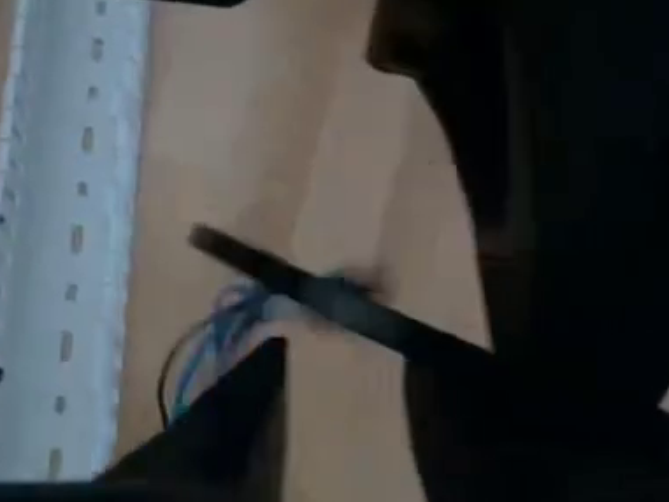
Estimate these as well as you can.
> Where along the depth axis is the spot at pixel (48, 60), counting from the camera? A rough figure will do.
266mm
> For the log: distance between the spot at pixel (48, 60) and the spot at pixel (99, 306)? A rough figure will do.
123mm
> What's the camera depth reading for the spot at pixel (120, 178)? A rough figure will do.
268mm
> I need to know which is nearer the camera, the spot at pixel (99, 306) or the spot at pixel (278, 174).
the spot at pixel (99, 306)
